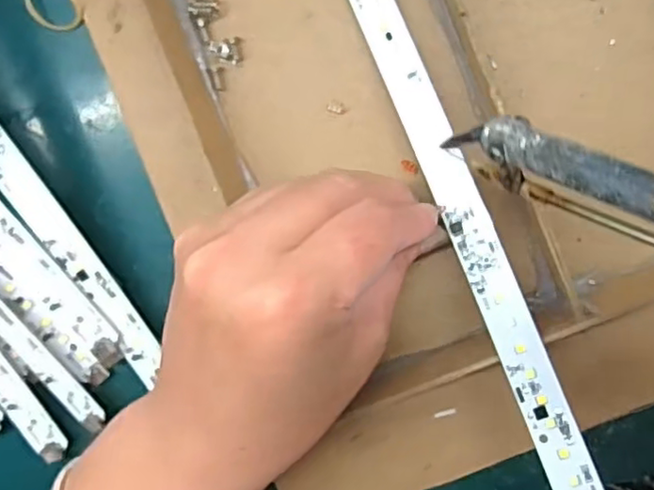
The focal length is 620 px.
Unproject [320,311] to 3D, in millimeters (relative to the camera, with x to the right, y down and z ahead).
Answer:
(0, 19, 186)

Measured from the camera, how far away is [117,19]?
0.916 feet

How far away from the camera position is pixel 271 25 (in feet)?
0.881

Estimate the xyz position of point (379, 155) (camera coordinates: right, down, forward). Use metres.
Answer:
(0.024, -0.039, 0.264)

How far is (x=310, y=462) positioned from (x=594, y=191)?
186 millimetres

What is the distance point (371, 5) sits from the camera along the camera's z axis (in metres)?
0.253

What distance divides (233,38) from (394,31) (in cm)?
6.9

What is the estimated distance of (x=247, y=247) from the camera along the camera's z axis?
19.2cm

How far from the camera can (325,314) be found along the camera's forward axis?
18.7 centimetres

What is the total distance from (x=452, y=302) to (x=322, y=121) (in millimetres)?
96

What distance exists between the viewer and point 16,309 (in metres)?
0.293

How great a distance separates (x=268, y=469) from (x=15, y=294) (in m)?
0.141

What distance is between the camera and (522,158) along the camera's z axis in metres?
0.175

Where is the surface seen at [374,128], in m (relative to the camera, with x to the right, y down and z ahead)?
(0.022, -0.050, 0.265)

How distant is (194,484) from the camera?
0.220 metres

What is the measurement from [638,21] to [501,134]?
0.385ft

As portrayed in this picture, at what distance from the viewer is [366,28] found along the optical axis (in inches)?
9.98
